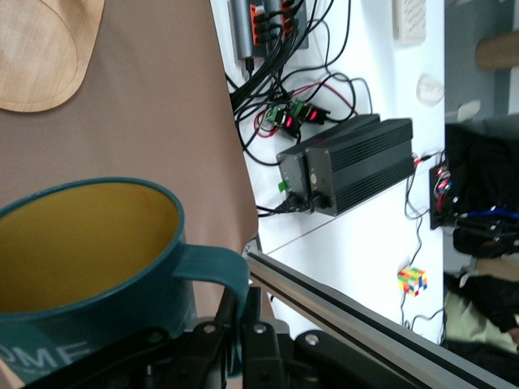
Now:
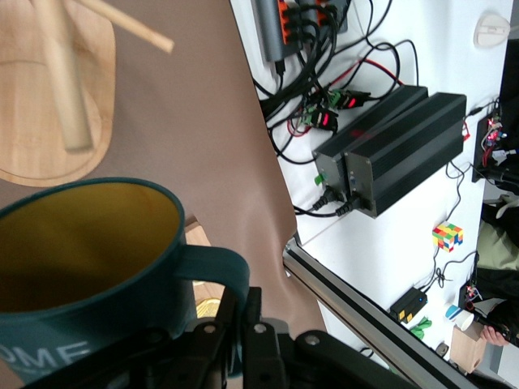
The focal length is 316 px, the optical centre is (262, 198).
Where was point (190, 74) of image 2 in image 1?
[168, 49]
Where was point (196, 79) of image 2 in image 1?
[173, 55]
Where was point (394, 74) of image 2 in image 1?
[351, 104]
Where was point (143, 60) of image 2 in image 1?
[127, 24]
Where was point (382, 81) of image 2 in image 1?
[340, 108]
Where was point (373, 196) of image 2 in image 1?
[333, 190]
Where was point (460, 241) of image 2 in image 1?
[424, 285]
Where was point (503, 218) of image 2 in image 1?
[466, 287]
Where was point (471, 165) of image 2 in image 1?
[428, 211]
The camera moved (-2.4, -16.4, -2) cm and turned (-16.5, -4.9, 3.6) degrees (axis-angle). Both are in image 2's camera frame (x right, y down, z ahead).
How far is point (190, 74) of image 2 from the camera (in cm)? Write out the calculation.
Match in image 1: (168, 49)
Lens distortion: small
Corrected for the turn = (168, 49) rotated by (16.5, 4.9, -3.6) degrees = (167, -70)
Shift in y = -70 - 74 = -144 px
Pixels from centre = -70 - 198 = -268 px
Depth = (focal length * move down - pixels from centre * move ahead) / shift = (316 * (-16.4) - (-268) * (-2)) / (-144) = (-5182.4 - 536) / (-144) = -5718.4 / (-144) = 39.7 cm
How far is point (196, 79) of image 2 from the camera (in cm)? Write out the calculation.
Match in image 1: (173, 55)
Lens distortion: small
Corrected for the turn = (173, 55) rotated by (16.5, 4.9, -3.6) degrees = (174, -63)
Shift in y = -63 - 79 = -142 px
Pixels from centre = -63 - 198 = -261 px
Depth = (focal length * move down - pixels from centre * move ahead) / shift = (316 * (-16.4) - (-261) * (-2)) / (-142) = (-5182.4 - 522) / (-142) = -5704.4 / (-142) = 40.2 cm
